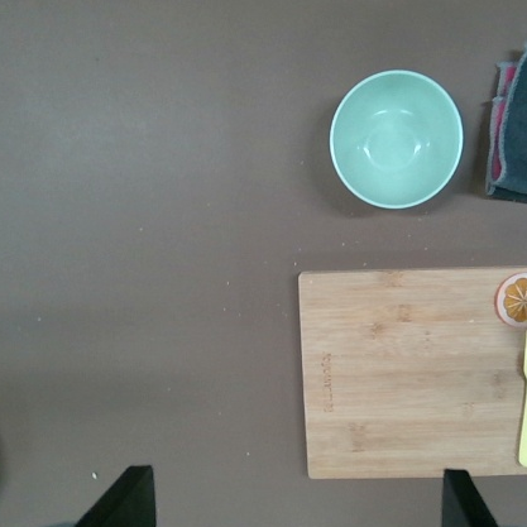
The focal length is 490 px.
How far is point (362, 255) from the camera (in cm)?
51.9
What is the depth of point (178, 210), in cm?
51.3
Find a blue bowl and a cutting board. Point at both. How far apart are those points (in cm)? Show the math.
Blue bowl: pixel (396, 135), depth ≈ 48.0 cm
Cutting board: pixel (412, 363), depth ≈ 52.9 cm
Difference across the image ≈ 23.1 cm
Depth difference = 52.9 - 48.0 = 4.9 cm
Distance = sqrt(difference across the image^2 + depth difference^2) = sqrt(23.1^2 + 4.9^2) = 23.6 cm
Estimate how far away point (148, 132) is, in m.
0.497
